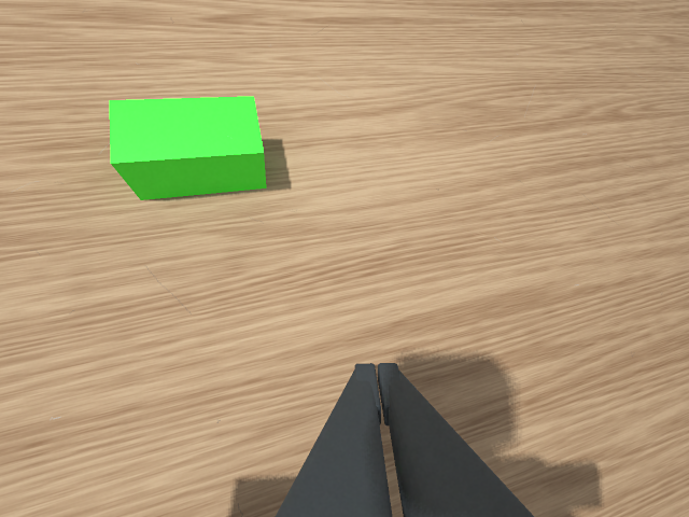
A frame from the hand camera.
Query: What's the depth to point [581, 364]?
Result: 16.1 centimeters
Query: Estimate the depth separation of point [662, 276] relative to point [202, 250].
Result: 4.4 centimeters
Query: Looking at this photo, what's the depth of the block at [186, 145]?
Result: 12.7 centimeters
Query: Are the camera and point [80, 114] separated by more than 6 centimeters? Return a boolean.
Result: True
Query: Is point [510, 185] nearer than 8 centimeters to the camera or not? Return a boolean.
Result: False
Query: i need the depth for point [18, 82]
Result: 15.3 centimeters
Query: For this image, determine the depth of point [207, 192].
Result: 15.1 centimeters
